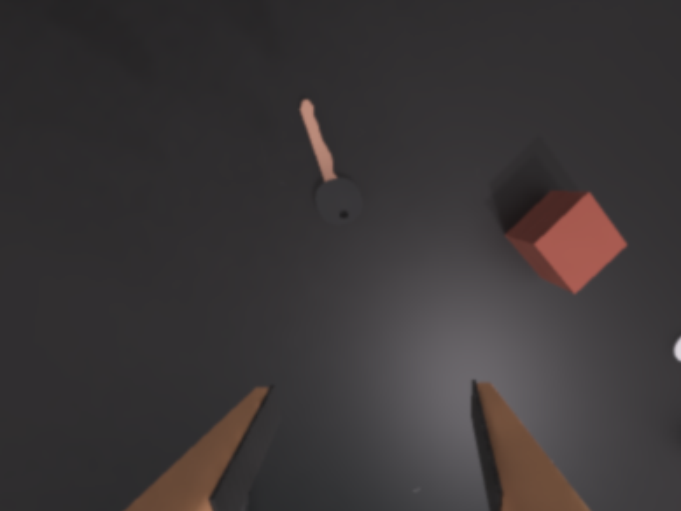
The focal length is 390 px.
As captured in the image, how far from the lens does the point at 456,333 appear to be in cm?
19.8

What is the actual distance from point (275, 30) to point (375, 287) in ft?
0.385

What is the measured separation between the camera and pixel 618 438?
20.8 centimetres

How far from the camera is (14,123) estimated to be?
0.186m

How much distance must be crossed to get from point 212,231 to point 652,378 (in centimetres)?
26.1

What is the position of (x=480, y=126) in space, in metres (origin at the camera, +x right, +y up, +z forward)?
(0.068, 0.061, 0.180)

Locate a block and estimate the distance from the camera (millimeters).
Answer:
(566, 238), 155 millimeters

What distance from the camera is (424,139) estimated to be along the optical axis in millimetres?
182

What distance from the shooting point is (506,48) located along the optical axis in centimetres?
17.4

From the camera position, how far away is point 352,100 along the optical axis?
0.180 meters

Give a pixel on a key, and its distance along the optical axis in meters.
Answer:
(333, 188), 0.183 meters

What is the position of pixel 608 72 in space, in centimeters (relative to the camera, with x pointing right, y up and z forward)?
(13.0, 8.9, 17.4)

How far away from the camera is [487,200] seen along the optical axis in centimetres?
18.5

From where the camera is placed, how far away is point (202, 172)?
0.187 metres
